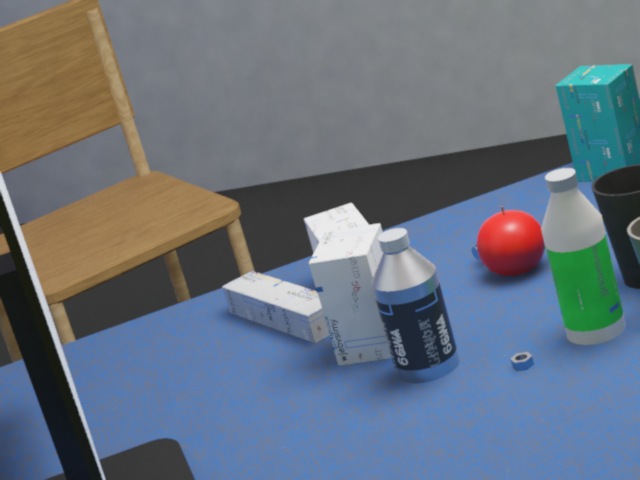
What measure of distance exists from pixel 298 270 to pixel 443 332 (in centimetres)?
40.9

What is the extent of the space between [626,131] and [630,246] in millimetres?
327

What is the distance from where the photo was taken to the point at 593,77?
217.1cm

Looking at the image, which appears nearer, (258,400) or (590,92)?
(258,400)

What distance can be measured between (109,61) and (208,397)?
1.799 m

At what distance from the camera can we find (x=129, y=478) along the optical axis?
179.1cm

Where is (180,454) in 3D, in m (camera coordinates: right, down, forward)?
(-0.140, 0.215, 1.810)

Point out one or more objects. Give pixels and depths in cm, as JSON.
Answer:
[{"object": "nut", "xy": [522, 361], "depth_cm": 179.9}]

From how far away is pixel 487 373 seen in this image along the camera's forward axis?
5.965 ft

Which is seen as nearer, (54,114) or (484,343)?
(484,343)

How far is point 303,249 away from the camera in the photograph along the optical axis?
14.393 feet

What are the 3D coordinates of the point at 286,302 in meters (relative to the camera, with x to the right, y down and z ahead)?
(-0.038, 0.070, 2.029)

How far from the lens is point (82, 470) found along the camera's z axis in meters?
1.699

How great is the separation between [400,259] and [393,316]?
0.193 feet

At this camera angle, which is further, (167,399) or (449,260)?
(449,260)

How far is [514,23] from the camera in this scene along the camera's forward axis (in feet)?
14.943

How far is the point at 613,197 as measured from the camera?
185.6 centimetres

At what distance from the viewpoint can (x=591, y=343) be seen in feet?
5.957
